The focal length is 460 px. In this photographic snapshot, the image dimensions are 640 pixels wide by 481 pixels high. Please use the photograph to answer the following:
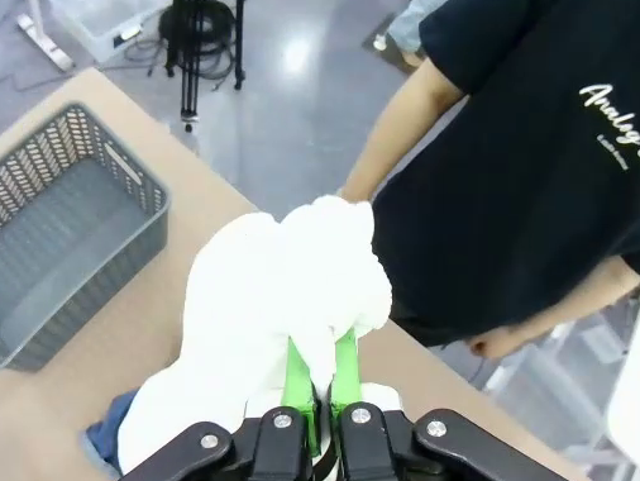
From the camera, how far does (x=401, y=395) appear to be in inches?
24.67

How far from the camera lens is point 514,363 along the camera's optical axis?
1.54 m

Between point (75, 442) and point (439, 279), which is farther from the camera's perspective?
point (439, 279)

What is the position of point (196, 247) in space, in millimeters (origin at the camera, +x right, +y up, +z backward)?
(-176, -10, -642)

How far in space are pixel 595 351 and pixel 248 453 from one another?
2.11 m

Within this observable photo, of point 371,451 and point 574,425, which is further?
point 574,425

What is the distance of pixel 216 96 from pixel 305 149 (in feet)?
1.42

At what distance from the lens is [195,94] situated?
1573 millimetres

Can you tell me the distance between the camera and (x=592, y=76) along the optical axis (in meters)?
0.39

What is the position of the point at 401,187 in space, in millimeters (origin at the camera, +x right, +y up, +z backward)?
(130, 85, -731)

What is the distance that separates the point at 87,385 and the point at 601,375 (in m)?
1.99

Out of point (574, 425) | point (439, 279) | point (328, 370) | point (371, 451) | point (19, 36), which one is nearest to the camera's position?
point (371, 451)

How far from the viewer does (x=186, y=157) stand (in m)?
0.69

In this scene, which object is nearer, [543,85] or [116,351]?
[543,85]

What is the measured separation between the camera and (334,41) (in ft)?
6.84

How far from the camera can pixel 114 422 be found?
1.613 feet

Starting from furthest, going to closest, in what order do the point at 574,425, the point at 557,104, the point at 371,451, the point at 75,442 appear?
the point at 574,425 → the point at 75,442 → the point at 557,104 → the point at 371,451

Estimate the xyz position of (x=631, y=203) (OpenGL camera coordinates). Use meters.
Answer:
(0.339, 0.042, -0.421)

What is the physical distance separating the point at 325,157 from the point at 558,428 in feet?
4.67

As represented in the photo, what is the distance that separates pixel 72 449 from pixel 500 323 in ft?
2.18

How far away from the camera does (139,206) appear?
2.088 ft

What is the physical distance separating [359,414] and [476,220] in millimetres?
546

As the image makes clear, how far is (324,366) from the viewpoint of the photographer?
12.3cm
